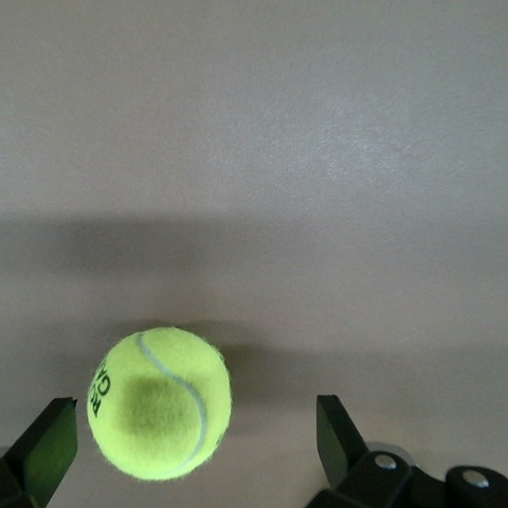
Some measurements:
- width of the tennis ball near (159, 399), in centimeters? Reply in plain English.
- The tennis ball near (159, 399) has a width of 6.2 cm.
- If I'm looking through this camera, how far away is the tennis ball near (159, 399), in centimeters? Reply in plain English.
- The tennis ball near (159, 399) has a depth from the camera of 16.5 cm.
